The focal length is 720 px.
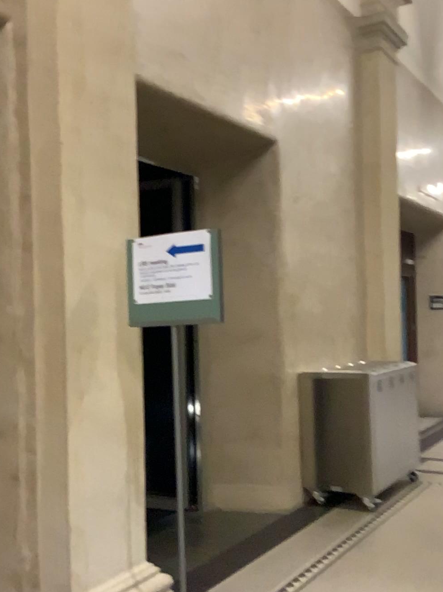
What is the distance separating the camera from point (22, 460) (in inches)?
120

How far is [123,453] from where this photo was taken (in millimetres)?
3341

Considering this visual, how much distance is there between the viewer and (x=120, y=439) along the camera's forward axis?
10.9 feet

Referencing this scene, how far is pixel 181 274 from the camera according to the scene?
308 cm

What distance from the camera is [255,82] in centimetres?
500

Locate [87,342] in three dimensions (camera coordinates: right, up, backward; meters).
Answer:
(-0.60, -0.20, -3.17)

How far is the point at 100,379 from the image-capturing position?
323 centimetres

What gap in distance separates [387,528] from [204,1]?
358 cm

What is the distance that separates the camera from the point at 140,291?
3.16 metres

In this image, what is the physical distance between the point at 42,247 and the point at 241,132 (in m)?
2.18

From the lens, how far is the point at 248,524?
4943 millimetres

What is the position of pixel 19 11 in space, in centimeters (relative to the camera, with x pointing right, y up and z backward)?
(-87, 122, -312)

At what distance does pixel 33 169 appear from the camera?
3105 mm

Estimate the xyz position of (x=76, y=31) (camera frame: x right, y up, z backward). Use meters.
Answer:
(-0.64, 1.16, -3.19)
